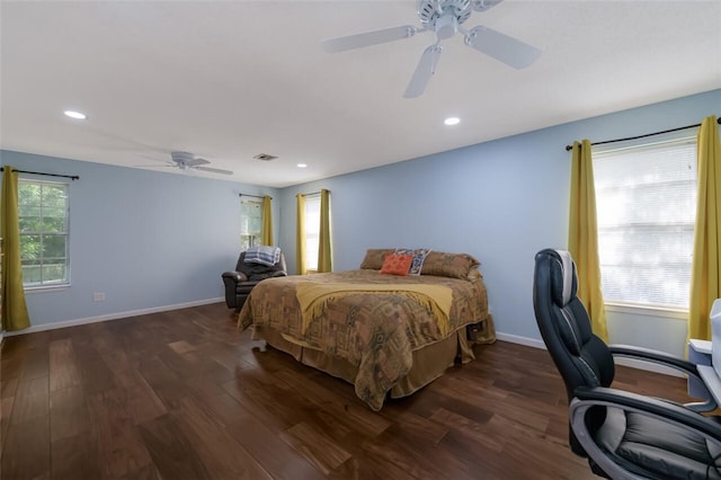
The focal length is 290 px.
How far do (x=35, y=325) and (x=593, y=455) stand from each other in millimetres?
5729

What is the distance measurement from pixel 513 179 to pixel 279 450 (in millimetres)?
3352

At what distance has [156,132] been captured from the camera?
10.1ft

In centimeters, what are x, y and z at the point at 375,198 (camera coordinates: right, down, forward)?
(25, -67, 468)

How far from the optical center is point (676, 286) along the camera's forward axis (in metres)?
2.49

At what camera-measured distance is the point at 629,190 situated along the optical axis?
271cm

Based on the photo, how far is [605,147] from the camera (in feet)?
9.13

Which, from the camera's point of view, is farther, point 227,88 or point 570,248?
point 570,248

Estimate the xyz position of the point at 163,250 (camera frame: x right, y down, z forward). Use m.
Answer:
(-3.31, 0.18, 4.82)

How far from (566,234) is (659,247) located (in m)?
0.69

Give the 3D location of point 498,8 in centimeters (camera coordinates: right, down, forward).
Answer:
(72, -120, 148)

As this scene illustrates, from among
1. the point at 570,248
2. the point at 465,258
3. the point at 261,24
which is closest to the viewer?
the point at 261,24

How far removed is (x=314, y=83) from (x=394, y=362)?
209 centimetres

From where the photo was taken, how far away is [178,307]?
16.1 ft

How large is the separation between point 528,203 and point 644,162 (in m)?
0.98

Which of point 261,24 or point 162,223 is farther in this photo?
point 162,223

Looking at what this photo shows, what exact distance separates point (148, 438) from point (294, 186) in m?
5.06

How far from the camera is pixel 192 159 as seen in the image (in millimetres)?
3873

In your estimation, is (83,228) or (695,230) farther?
(83,228)

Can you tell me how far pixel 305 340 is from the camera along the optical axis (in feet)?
8.22

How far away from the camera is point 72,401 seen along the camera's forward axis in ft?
6.81

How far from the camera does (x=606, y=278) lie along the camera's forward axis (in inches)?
111

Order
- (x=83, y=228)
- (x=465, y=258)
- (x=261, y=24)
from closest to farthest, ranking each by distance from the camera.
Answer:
(x=261, y=24), (x=465, y=258), (x=83, y=228)
